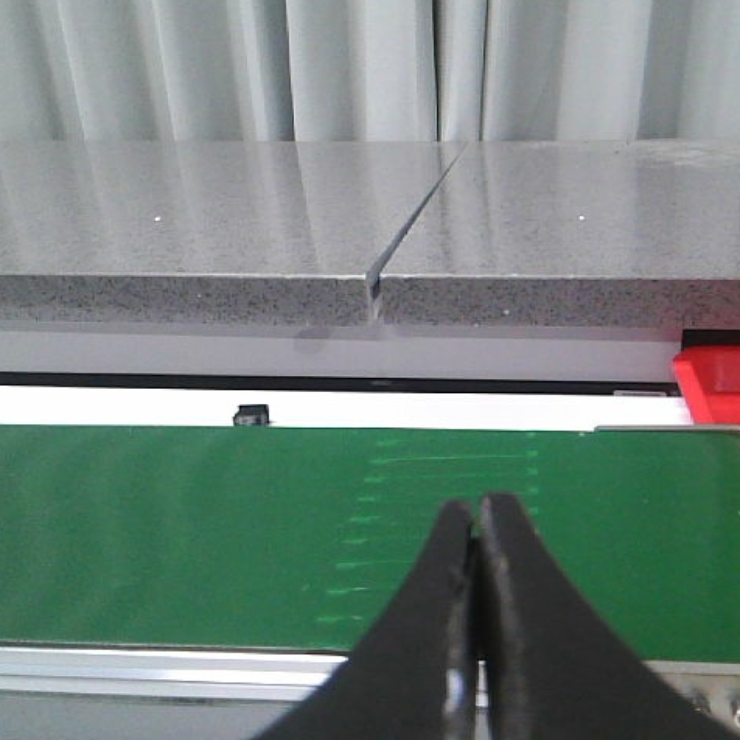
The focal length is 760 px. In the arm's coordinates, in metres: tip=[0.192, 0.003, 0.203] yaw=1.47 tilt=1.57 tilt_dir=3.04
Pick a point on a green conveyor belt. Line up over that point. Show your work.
Green conveyor belt: at (159, 537)
Going straight down, the gripper lands: below the image
Gap right in the image ≈ -0.133 m
Gap up in the image ≈ 0.170 m
Image right, in the arm's axes = (cos(yaw), sin(yaw)) = (cos(1.47), sin(1.47)) = (0.101, 0.995)
Image up, in the arm's axes = (-sin(yaw), cos(yaw)) = (-0.995, 0.101)
Move = gap right × image right + gap up × image up = -0.133 × (0.101, 0.995) + 0.170 × (-0.995, 0.101) = (-0.183, -0.115) m
Goal = tip + move = (0.192, 0.003) + (-0.183, -0.115) = (0.009, -0.112) m
Length of the move = √((-0.183)² + (-0.115)²) = 0.216 m
Already lined up (within 0.02 m)? 0.216 ≥ 0.02, so no
